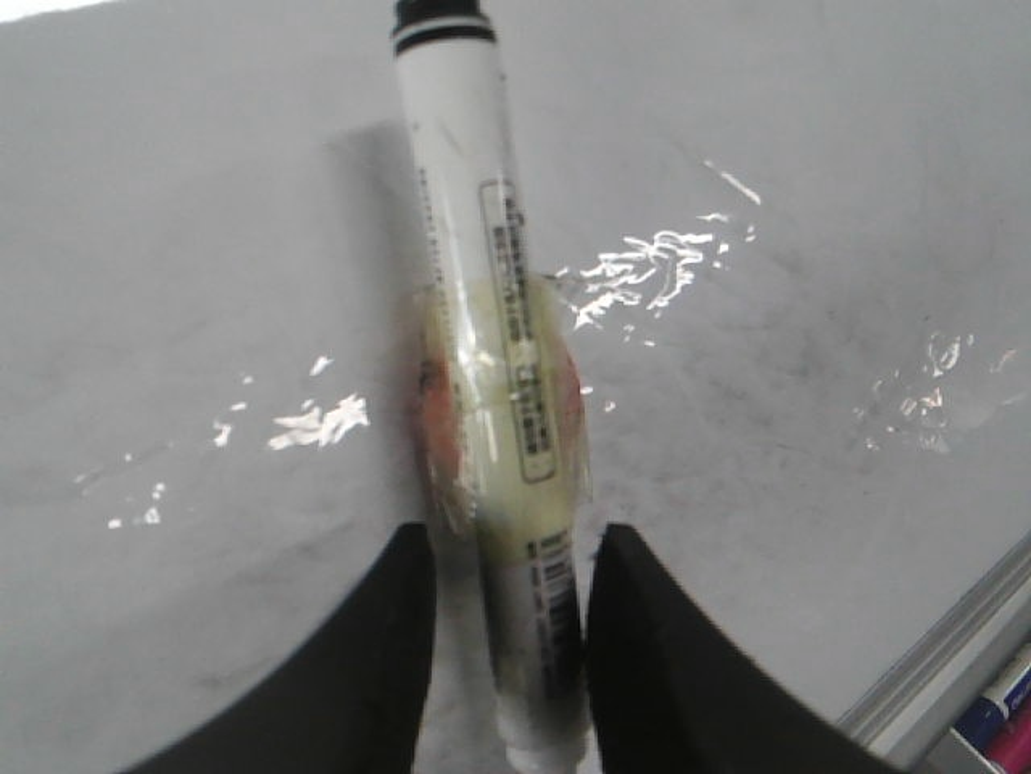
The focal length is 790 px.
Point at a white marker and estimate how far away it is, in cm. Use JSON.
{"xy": [509, 391], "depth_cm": 10.5}
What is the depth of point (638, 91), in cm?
16.8
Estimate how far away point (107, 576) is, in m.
0.112
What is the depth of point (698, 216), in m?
0.173
